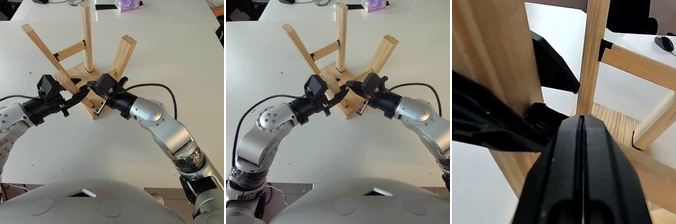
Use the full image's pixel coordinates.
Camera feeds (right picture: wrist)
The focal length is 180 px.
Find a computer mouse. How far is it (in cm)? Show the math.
Position in the image: (665, 42)
Edges: (655, 36), (673, 49)
Span in the image = √((673 - 655)² + (49 - 36)²) = 22 px
Real span ≈ 9.8 cm
Depth = focal length · real span / span in the image = 180 · 9.8 / 22 = 80.2 cm
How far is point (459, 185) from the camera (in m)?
0.190
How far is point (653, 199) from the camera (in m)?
0.129
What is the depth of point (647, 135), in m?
0.271
